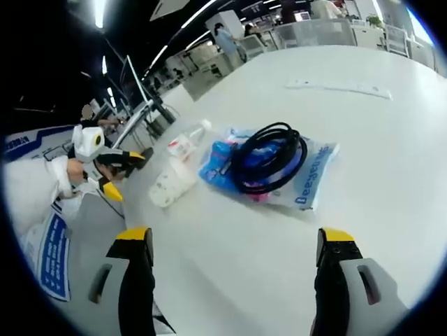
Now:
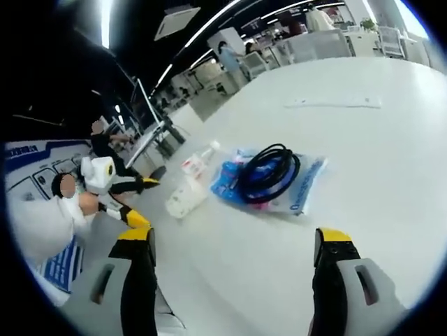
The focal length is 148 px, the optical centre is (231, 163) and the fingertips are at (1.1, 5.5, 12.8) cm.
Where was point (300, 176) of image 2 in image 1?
[307, 162]
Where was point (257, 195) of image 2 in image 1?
[255, 183]
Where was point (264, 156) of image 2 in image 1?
[263, 136]
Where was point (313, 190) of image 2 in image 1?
[323, 181]
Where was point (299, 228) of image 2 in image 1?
[304, 224]
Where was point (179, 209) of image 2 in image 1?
[163, 198]
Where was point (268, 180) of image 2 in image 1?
[269, 166]
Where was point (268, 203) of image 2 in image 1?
[268, 193]
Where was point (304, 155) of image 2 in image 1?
[310, 139]
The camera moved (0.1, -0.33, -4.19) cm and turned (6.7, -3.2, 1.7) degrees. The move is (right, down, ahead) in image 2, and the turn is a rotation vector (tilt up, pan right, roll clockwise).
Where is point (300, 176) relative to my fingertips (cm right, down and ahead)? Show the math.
Same point in image 1: (307, 162)
Lens distortion: small
With the camera's turn undone = (307, 162) rotated by (-6.7, 3.2, -1.7) degrees = (318, 177)
Parallax in x = 318 - 300 = 18 px
Pixels from centre = 318 - 231 = 87 px
Depth = (focal length · move right - pixels from centre · move ahead) / parallax = (148 · 0.1 - 87 · (-4.19)) / 18 = (14.8 - (-364.53)) / 18 = 379.33 / 18 = 21.1 cm
Right of the camera ≈ 10.6 cm
Down from the camera ≈ 1.9 cm
From the fingertips = (right, down, depth) - fingertips = (10.6, 1.9, 21.1) - (1.1, 5.5, 12.8) = (9.5, -3.6, 8.3) cm
Would the fingertips close on that exact spot? no
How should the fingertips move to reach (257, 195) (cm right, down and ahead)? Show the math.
Same point in image 1: (255, 183)
Lens distortion: small
With the camera's turn undone = (255, 183) rotated by (-6.7, 3.2, -1.7) degrees = (265, 200)
Parallax in x = 265 - 257 = 8 px, too small to triangulate
Depth by eye ≈ 21.2 cm
Right of the camera = (x - centre x) · depth / focal length = (257 - 231) · 21.2 / 148 = 3.7 cm
Down from the camera = (y - centre y) · depth / focal length = (195 - 163) · 21.2 / 148 = 4.6 cm
From the fingertips = (right, down, depth) - fingertips = (3.7, 4.6, 21.2) - (1.1, 5.5, 12.8) = (2.6, -0.9, 8.4) cm
Would the fingertips close on that exact spot? no
